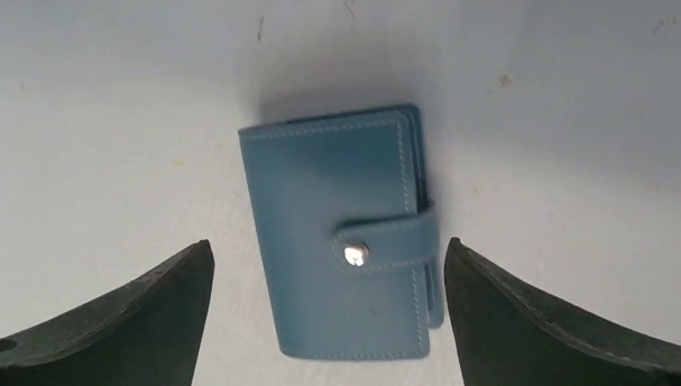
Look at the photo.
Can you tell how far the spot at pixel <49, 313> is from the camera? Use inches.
about 10.6 inches

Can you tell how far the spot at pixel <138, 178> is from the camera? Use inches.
about 9.4 inches

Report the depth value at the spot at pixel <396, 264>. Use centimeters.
about 19.6 centimeters

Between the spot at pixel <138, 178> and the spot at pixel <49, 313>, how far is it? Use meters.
about 0.105 meters

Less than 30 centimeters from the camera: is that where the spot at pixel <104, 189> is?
yes

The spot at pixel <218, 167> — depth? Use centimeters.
about 22.9 centimeters

